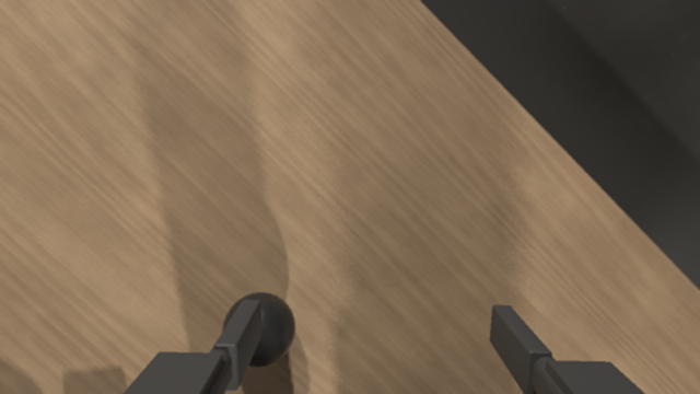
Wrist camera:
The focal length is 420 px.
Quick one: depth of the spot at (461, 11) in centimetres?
around 57.8 cm
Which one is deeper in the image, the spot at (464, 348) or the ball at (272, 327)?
the spot at (464, 348)
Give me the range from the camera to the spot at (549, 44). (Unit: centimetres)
around 50.7 cm
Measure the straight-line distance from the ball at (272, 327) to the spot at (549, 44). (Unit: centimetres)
around 47.4 cm
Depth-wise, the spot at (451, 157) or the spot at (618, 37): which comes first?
the spot at (451, 157)
